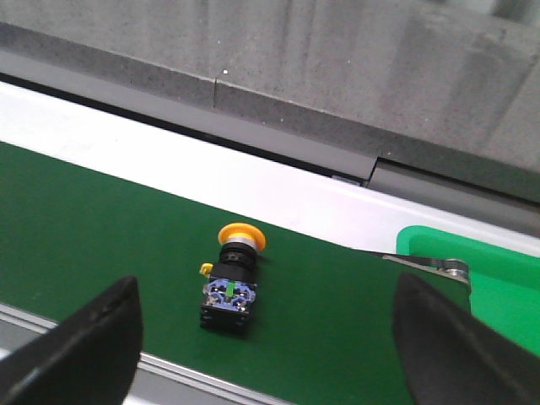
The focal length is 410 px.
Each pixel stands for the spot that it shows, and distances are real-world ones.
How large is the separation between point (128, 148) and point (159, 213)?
0.186 meters

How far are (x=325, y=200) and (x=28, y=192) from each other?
0.296 meters

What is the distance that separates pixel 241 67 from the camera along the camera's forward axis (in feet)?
1.651

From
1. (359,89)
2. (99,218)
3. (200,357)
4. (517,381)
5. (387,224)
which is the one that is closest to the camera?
(517,381)

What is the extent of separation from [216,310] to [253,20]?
1.578 ft

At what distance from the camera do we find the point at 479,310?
401 millimetres

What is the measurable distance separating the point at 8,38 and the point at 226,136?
0.965ft

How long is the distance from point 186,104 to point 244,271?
287mm

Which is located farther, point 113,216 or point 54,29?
point 54,29

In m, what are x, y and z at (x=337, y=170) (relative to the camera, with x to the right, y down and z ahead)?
(0.080, -0.030, 0.513)

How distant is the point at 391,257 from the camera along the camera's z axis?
351 millimetres

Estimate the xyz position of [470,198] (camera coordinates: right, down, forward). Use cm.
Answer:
(23.1, 0.6, 48.8)

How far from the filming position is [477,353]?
0.075 metres

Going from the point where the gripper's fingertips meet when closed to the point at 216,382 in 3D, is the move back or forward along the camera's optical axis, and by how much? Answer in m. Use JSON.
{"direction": "forward", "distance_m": 0.145}

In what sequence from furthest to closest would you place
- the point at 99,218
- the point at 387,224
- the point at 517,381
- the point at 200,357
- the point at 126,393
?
the point at 387,224, the point at 99,218, the point at 200,357, the point at 126,393, the point at 517,381

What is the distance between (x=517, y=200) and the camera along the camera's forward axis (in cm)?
47.4

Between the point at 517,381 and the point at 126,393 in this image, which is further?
the point at 126,393

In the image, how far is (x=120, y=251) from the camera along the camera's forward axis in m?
0.314

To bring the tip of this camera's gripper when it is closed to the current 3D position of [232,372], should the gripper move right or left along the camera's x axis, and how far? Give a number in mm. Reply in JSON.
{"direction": "left", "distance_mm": 27}

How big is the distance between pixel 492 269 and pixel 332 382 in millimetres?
250

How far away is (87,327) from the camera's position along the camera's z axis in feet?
0.275

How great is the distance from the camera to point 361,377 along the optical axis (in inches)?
10.76

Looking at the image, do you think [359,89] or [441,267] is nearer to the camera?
[441,267]

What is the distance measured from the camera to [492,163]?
17.56 inches

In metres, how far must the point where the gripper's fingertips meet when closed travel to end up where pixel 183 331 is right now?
0.180

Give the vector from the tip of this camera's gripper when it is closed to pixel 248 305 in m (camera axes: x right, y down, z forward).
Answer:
(-0.017, 0.040, 0.149)

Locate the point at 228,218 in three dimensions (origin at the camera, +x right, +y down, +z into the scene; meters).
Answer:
(-0.039, 0.021, 0.352)
